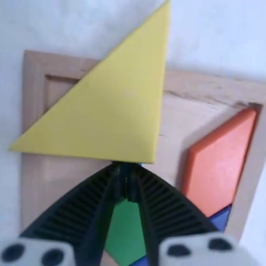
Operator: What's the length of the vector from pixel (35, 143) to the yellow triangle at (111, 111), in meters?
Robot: The straight-line distance between pixel (35, 143) and the yellow triangle at (111, 111) is 0.038 m.
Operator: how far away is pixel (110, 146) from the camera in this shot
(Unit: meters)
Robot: Seen from the camera, pixel (110, 146) lies at a depth of 0.116 m.
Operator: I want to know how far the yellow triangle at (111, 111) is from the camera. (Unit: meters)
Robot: In this image, the depth of the yellow triangle at (111, 111) is roughly 0.112 m.
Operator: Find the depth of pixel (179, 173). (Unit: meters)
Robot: Judging by eye, pixel (179, 173) is 0.132 m from the camera.
